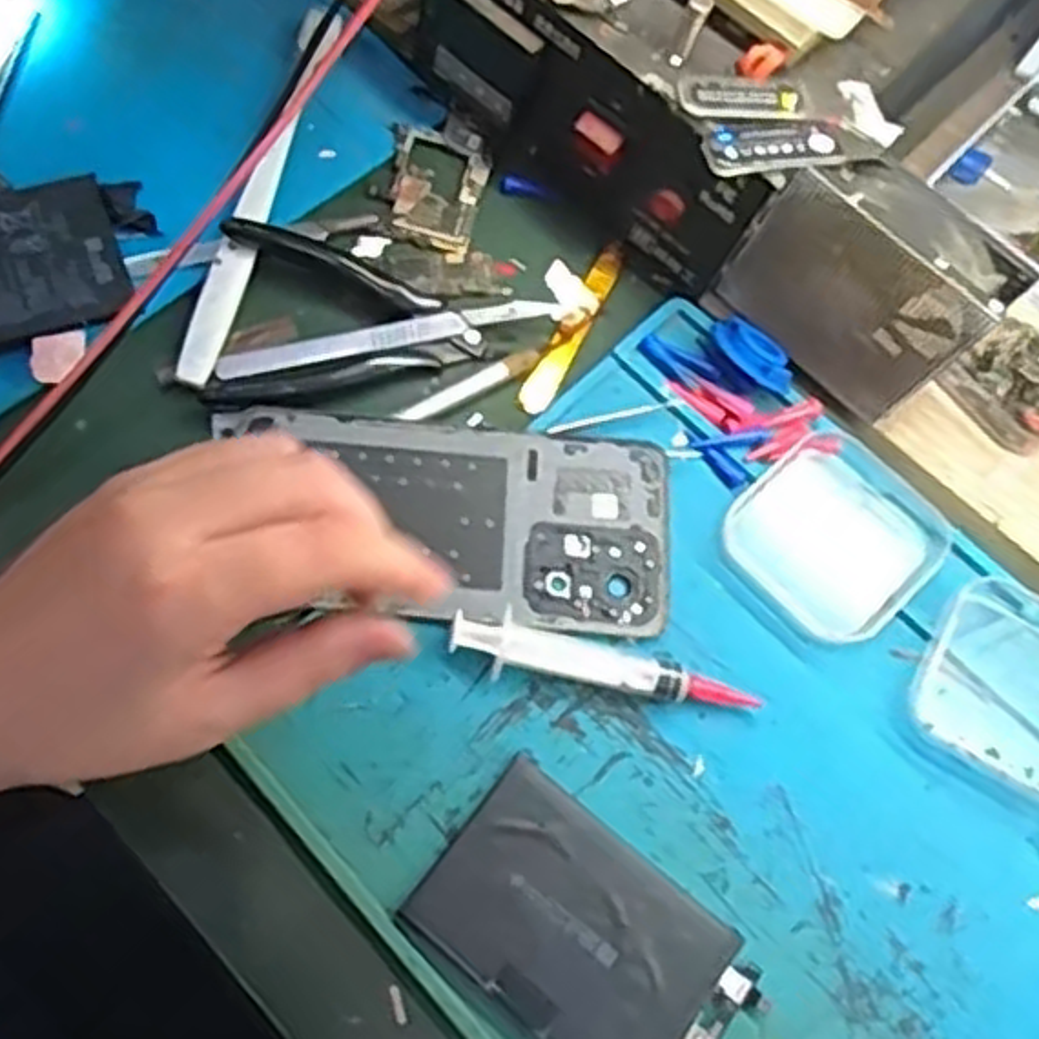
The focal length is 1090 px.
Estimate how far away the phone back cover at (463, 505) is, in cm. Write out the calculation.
Endpoints: (212, 432), (668, 476)
Real span ≈ 16.5 cm
Span in the image = √((668 − 212)² + (476 − 432)²) = 458 px
Distance from the camera = focal length × real span ÷ span in the image = 1090 × 16.5 ÷ 458 = 39.3 cm
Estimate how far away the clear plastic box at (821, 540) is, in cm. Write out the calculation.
Endpoints: (760, 475), (904, 607)
Real span ≈ 7.1 cm
Span in the image = √((904 − 760)² + (607 − 475)²) = 195 px
Distance from the camera = focal length × real span ÷ span in the image = 1090 × 7.1 ÷ 195 = 39.7 cm
